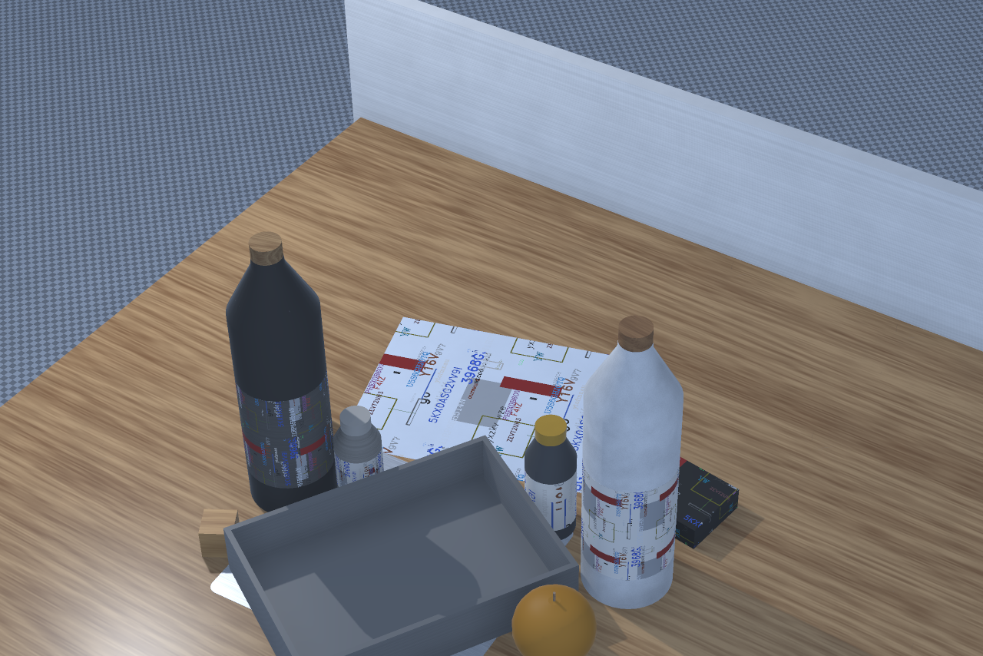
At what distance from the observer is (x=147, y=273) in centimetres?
320.8

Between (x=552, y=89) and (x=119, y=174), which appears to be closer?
(x=552, y=89)

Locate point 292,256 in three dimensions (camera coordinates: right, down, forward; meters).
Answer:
(-0.229, -0.083, 2.247)

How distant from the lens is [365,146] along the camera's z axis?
94.91 inches

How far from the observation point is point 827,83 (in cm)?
359.8

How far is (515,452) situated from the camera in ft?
6.539

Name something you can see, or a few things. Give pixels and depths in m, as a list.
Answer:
- bottle (630,472): 1.714 m

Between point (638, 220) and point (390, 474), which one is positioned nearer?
point (390, 474)

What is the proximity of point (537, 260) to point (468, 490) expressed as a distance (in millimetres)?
380

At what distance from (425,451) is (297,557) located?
19.0cm

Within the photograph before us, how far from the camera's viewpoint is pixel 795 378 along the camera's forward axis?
6.796ft

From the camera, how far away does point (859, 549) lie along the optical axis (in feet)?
6.176

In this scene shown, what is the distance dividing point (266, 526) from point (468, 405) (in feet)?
0.947

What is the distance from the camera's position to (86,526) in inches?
75.81

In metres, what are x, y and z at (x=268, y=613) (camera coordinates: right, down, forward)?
(-0.202, 0.258, 1.765)

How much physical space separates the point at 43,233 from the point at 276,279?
163.3 cm

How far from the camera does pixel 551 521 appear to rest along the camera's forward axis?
1.879 meters

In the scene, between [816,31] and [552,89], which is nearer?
[552,89]
